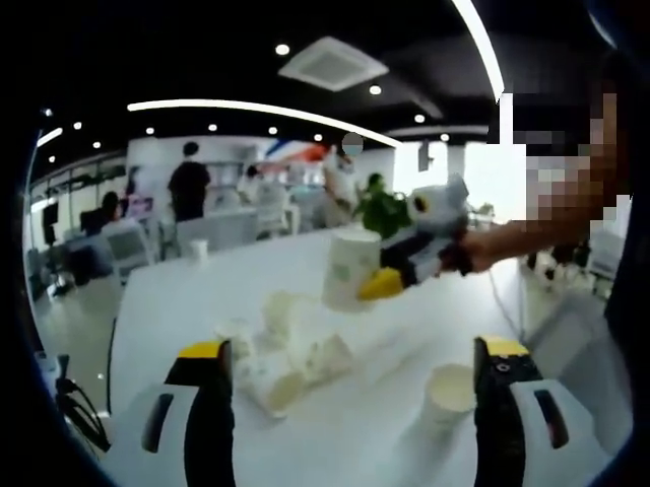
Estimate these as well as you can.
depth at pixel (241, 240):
105.2 centimeters
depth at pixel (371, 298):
23.1 centimeters
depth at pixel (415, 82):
245.2 centimeters
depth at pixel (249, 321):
42.7 centimeters
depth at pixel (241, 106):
260.4 centimeters
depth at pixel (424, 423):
20.3 centimeters
